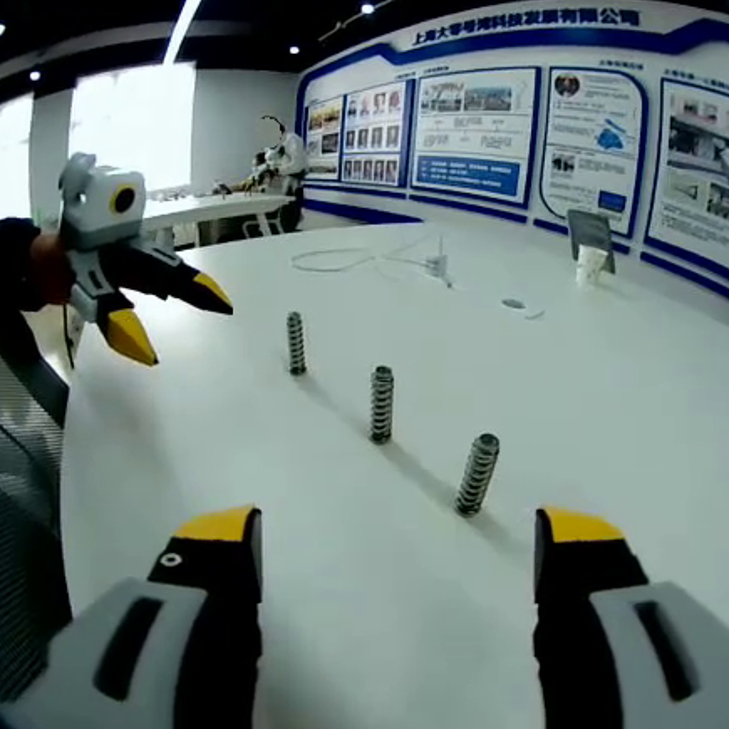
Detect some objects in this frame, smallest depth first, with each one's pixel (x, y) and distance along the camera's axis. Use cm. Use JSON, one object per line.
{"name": "metal spring", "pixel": [483, 454], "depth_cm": 17.1}
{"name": "metal spring", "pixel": [382, 377], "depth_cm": 22.5}
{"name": "metal spring", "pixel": [294, 322], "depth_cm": 29.9}
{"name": "blue white wall poster", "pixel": [595, 118], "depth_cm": 157.2}
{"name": "white table", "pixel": [160, 215], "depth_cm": 170.7}
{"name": "blue white wall poster", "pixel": [473, 131], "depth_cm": 228.1}
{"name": "blue white wall poster", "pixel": [374, 136], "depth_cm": 310.1}
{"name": "blue white wall poster", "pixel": [322, 136], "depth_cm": 378.3}

